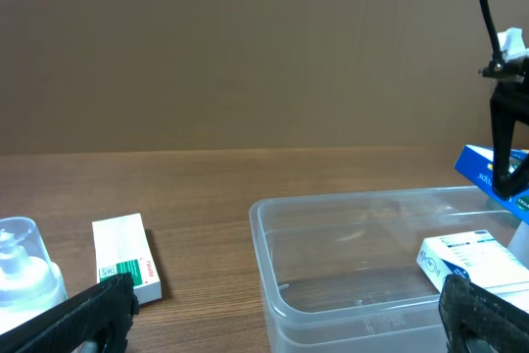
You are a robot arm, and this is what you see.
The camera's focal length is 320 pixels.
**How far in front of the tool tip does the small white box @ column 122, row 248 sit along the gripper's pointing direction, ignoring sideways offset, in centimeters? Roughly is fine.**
18 cm in the pointing direction.

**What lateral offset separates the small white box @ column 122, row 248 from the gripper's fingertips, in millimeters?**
My estimate is 169 mm left.

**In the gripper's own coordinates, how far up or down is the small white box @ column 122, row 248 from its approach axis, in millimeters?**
You'd move 133 mm down.

